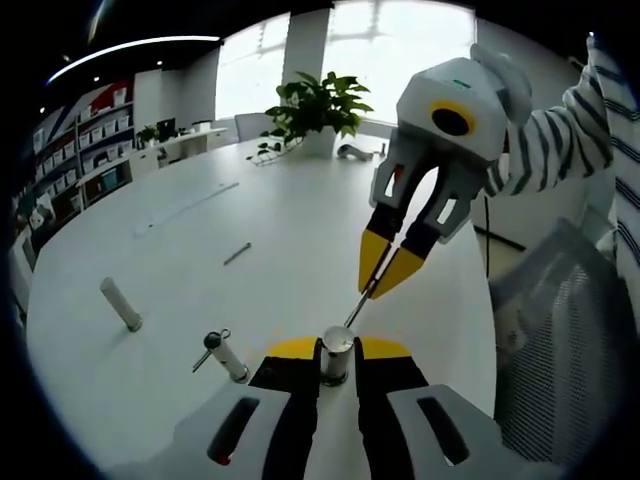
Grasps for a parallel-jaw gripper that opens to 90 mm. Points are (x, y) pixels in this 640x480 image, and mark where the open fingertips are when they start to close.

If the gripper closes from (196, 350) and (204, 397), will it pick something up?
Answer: Yes

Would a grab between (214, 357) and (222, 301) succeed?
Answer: No

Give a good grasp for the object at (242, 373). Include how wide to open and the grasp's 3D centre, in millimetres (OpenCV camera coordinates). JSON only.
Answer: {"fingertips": [[210, 330], [243, 393]], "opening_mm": 60, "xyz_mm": [-80, 84, 122]}

